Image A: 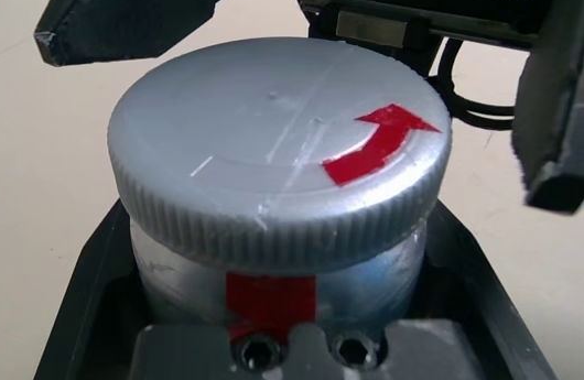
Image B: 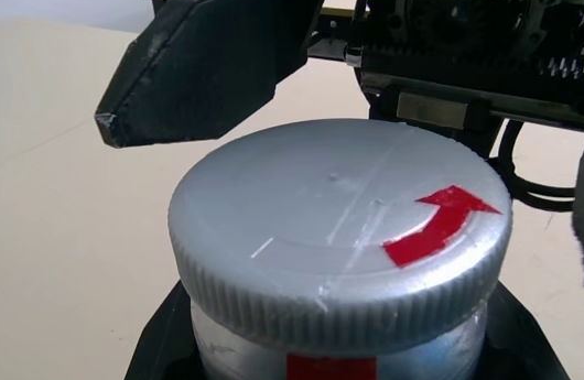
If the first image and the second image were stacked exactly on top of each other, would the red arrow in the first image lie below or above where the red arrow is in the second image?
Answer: above
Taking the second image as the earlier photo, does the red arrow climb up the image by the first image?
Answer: yes
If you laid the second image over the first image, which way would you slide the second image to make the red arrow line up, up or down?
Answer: up
